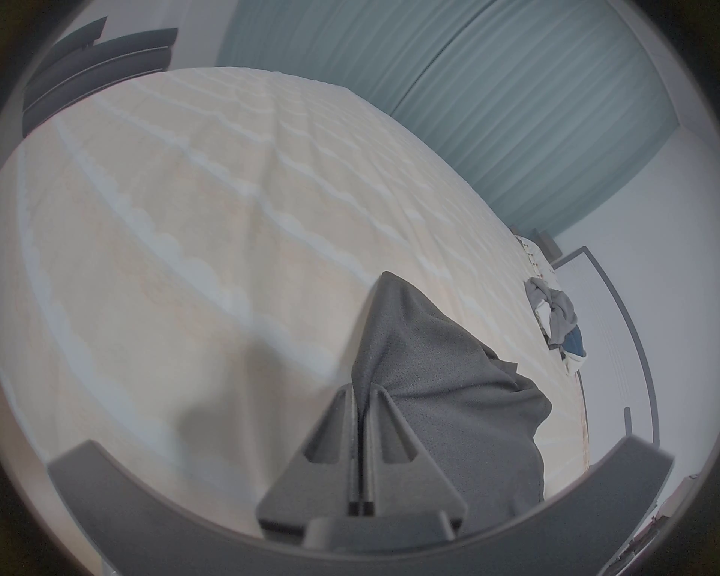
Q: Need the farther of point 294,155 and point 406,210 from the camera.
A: Point 406,210, by depth.
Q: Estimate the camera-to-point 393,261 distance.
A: Point 393,261 sits about 0.185 metres away.
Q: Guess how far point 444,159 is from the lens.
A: 1.175 metres or so.
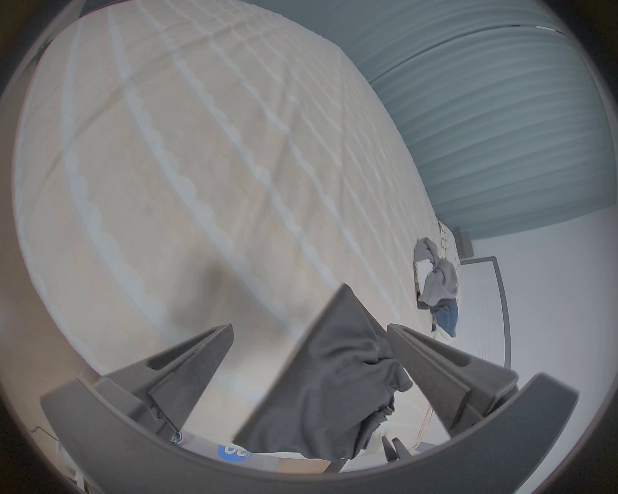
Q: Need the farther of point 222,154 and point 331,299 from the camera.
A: Point 331,299, by depth.
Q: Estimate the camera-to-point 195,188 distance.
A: Point 195,188 sits about 0.121 metres away.
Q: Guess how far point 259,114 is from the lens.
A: 0.177 metres or so.
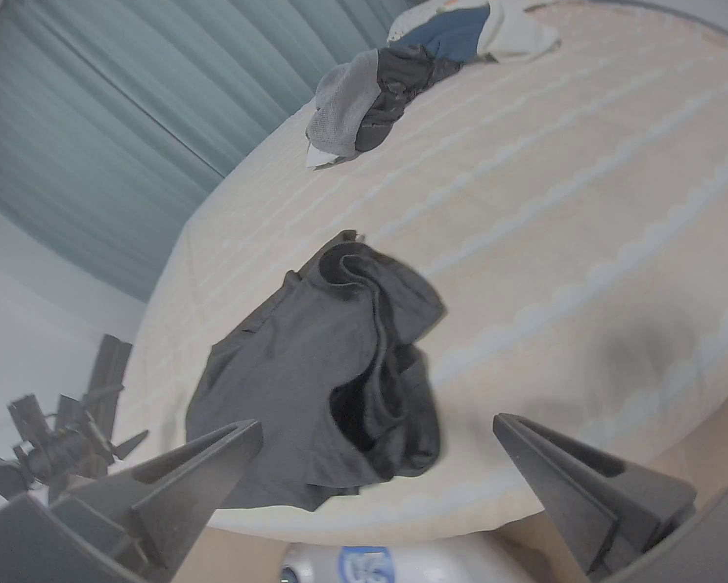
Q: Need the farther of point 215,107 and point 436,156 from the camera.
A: Point 215,107, by depth.
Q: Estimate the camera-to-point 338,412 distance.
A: Point 338,412 sits about 0.166 metres away.
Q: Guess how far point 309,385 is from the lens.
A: 0.201 metres or so.
